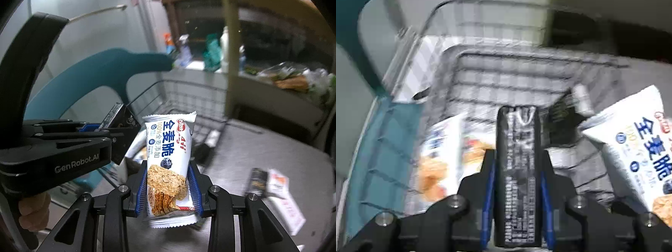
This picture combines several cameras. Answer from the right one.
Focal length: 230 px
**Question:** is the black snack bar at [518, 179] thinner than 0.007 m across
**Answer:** No

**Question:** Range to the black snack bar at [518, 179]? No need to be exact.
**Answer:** 0.09 m

